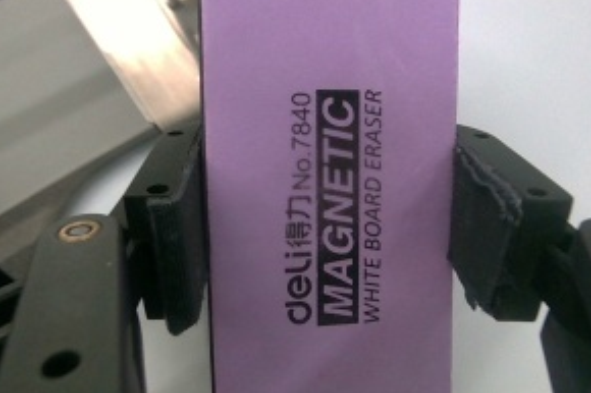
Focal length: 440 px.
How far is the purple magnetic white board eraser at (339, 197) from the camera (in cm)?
9.7
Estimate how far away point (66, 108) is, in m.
1.45
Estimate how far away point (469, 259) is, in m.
0.09
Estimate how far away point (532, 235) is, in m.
0.08
